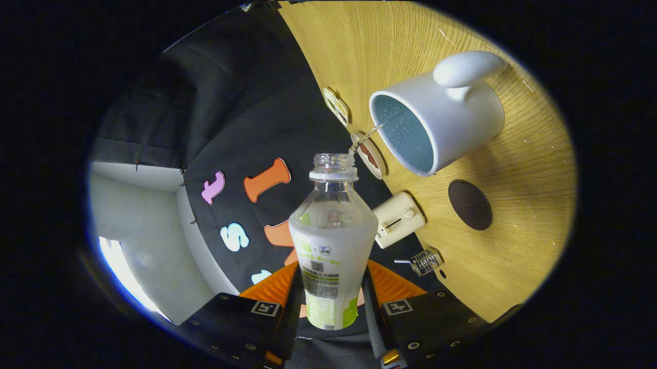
closest between the spot at (199, 249) and the bottle at (332, 255) = the bottle at (332, 255)
nearer the camera, the label at (322, 279) or the spot at (212, 193) = the label at (322, 279)
camera-to-spot at (468, 222) distance = 22.6 centimetres
the spot at (441, 180) z distance from camera = 26.2 centimetres
point-to-point distance the bottle at (332, 255)–the label at (322, 279) = 2.7 centimetres
measured depth of the spot at (403, 288) = 8.6 centimetres
depth to the spot at (348, 282) = 10.1 centimetres
